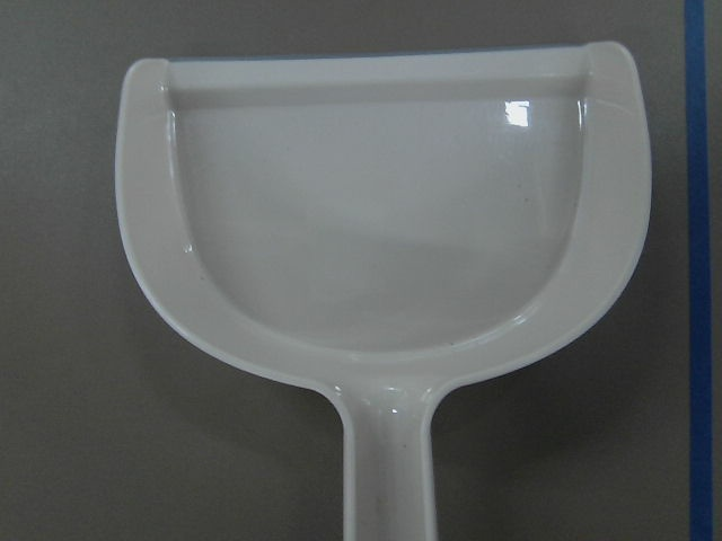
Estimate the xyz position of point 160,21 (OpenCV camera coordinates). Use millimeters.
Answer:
(-103, -130, 270)

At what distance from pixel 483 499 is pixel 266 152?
0.189 m

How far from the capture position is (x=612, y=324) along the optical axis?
244 millimetres

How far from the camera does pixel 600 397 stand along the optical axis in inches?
9.46

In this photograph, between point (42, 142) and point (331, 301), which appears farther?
point (42, 142)

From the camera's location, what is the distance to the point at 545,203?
245mm

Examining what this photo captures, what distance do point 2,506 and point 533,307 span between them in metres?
0.260

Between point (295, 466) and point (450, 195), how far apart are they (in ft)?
0.471

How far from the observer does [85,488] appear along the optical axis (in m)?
0.241

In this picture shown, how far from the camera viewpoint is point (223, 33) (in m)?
0.268

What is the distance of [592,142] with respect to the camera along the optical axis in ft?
0.809

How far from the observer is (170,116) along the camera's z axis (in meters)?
0.253

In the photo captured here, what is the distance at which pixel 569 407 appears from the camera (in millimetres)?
240

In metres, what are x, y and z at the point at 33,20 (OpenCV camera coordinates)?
(-0.172, -0.133, 0.273)

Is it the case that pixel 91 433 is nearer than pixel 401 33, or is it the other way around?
pixel 91 433

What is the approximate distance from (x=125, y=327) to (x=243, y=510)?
10.1cm

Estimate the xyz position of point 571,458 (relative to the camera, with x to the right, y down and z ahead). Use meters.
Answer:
(0.095, 0.084, 0.238)

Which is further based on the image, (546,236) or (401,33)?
(401,33)

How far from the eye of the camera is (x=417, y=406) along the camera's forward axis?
204 mm

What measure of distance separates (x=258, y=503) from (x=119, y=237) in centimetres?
14.2

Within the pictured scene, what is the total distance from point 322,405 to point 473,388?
7.0 cm
